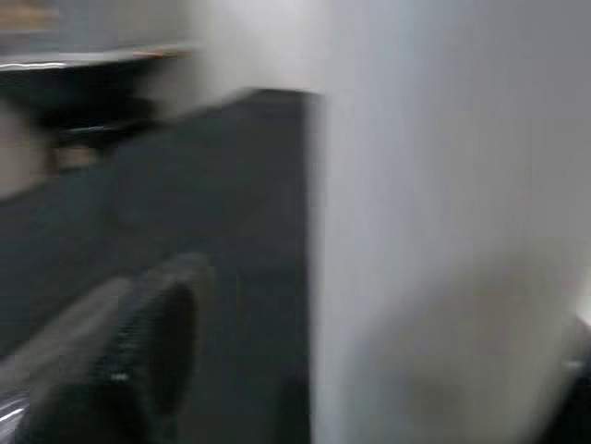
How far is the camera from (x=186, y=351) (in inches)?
3.19

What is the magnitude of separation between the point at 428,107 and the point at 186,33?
2.823 ft

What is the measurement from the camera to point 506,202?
0.043 meters

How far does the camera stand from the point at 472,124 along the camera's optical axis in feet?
0.134

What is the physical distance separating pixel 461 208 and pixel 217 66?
88.7 cm

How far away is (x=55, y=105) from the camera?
2.625 feet

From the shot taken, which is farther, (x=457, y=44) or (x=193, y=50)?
(x=193, y=50)

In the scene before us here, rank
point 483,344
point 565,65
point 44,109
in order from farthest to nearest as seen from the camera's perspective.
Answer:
point 44,109
point 483,344
point 565,65

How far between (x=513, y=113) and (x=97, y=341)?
2.62 inches

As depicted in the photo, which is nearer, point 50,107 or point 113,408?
point 113,408

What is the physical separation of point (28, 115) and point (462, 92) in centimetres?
98.2

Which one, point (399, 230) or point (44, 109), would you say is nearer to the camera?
point (399, 230)

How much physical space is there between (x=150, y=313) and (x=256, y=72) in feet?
2.818

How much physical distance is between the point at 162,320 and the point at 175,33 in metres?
0.830

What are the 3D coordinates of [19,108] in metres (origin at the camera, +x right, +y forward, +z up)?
(-0.585, 0.787, 0.231)

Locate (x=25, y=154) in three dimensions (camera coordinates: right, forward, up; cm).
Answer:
(-59.2, 81.2, 13.8)

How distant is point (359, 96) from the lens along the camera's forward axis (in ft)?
0.151

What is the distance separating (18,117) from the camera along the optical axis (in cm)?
79.1

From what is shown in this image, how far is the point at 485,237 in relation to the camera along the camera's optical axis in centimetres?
4.6

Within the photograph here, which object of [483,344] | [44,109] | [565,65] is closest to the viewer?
[565,65]

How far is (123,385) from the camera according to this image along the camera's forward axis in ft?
0.195

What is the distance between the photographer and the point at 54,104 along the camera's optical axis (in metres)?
0.799

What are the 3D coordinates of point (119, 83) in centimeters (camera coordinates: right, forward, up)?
(-38.2, 80.5, 29.0)
